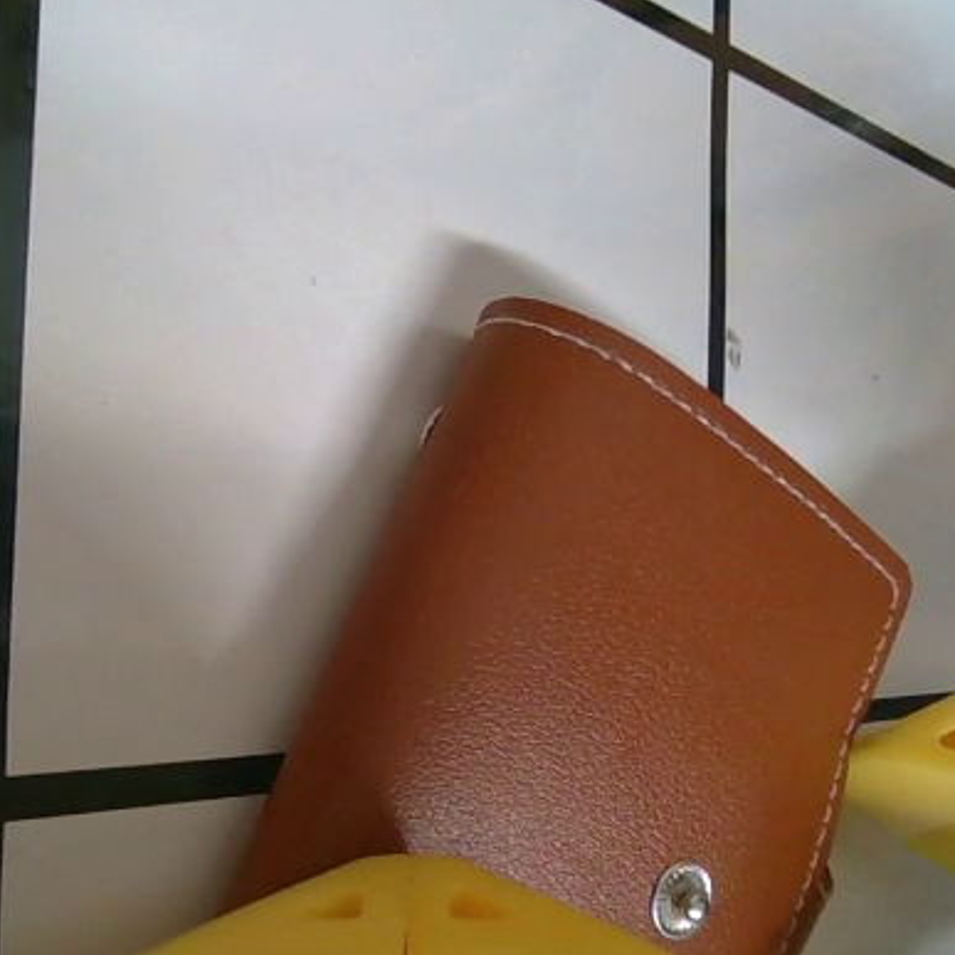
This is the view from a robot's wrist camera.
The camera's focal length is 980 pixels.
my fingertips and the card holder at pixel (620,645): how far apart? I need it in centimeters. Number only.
3.4

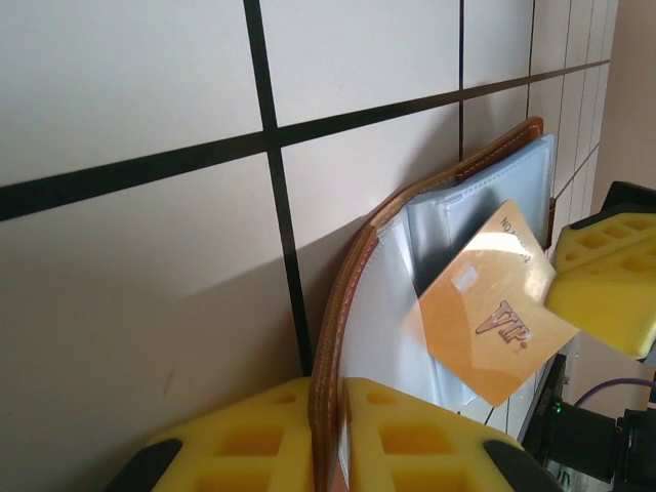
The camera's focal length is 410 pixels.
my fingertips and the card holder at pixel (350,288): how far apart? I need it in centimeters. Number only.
2.5

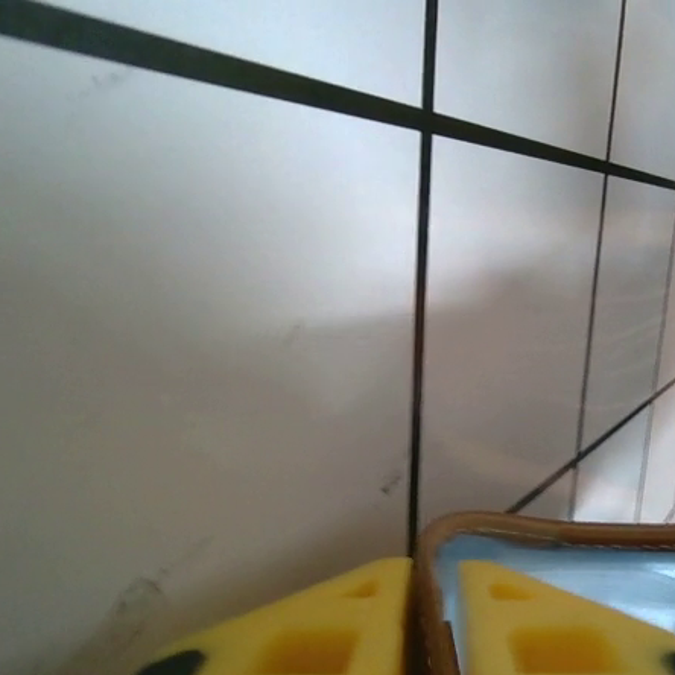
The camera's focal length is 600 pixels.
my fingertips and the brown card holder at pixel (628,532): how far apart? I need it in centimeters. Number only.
4.5

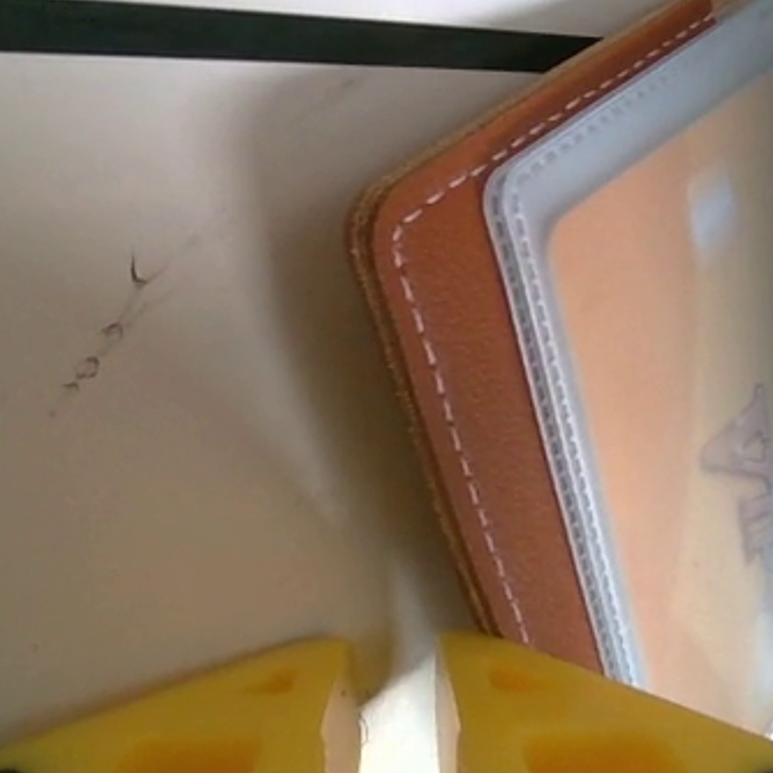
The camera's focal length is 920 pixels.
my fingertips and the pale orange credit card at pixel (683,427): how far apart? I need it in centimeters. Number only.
3.9

